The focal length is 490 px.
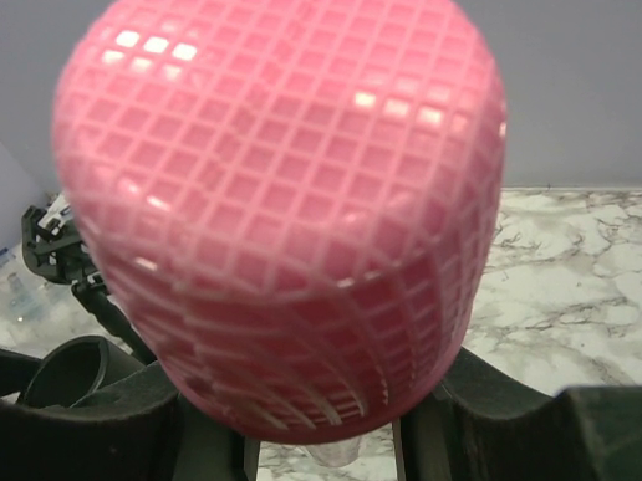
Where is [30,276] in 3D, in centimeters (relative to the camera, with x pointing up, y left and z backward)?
(-5.6, 45.2, -78.3)

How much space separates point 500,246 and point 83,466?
655mm

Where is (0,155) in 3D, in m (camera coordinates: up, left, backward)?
(0.148, 0.560, -0.882)

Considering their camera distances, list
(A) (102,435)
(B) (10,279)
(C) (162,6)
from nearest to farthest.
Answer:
(A) (102,435) < (C) (162,6) < (B) (10,279)

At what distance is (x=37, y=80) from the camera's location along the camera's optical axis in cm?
76.5

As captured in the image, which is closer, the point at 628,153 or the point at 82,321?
the point at 628,153

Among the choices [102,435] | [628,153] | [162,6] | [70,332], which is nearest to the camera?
[102,435]

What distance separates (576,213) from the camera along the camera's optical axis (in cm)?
65.6

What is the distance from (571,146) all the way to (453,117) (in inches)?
26.97

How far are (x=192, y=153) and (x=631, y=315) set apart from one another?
62.1 centimetres

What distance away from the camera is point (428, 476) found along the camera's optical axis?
0.069 meters

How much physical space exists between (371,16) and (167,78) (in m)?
0.026

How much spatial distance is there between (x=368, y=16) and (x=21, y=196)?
40.29 inches

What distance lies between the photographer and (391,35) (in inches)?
2.39

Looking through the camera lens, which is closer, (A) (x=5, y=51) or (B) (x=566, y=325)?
(B) (x=566, y=325)

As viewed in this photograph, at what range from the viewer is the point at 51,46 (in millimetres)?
713

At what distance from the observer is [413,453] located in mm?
88

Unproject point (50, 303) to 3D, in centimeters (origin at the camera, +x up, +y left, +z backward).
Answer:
(-9.4, 40.1, -74.4)

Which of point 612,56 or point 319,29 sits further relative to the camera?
point 612,56

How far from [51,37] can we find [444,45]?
2.610 feet

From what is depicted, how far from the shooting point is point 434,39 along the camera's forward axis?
60 mm

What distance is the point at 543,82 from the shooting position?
1.933 ft

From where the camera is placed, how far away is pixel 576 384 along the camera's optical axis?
0.502 meters
